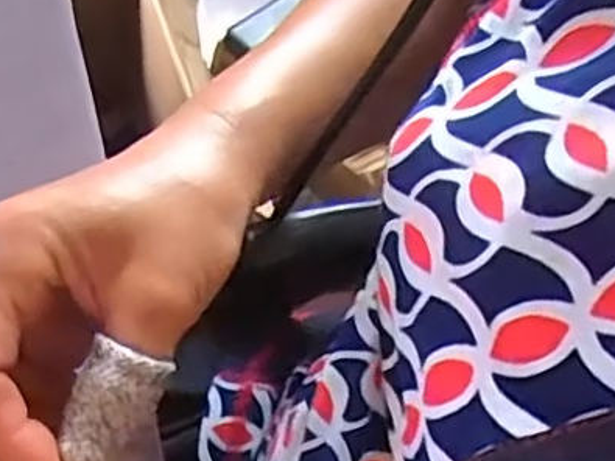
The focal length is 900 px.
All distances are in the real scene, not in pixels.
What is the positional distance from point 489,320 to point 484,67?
0.082 m

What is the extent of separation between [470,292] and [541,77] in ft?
0.209

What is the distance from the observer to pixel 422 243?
0.858 ft

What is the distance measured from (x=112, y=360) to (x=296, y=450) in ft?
0.352

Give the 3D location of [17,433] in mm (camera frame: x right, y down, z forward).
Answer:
(-79, 56, 237)

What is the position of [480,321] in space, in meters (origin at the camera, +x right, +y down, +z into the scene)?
(0.042, 0.023, 0.238)

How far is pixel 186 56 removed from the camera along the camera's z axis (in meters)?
1.027

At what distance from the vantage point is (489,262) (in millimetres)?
239

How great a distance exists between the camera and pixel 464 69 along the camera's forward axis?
283 mm

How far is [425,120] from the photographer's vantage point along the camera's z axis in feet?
0.924

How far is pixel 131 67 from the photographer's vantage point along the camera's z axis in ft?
3.423

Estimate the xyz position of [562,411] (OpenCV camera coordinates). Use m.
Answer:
(0.058, 0.042, 0.221)

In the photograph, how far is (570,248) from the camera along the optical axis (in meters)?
0.228

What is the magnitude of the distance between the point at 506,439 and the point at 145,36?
0.885 metres

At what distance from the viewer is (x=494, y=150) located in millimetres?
251

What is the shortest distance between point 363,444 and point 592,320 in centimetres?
10.9

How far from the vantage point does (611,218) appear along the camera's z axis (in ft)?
0.731
